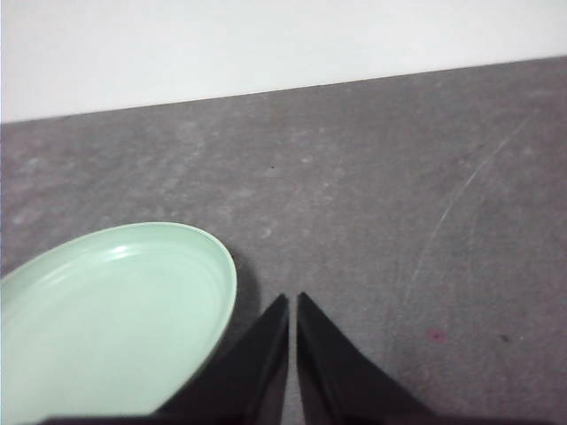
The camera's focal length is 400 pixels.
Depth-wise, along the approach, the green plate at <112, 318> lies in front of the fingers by 14.4 cm.
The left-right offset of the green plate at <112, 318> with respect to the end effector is 13.2 cm to the left.
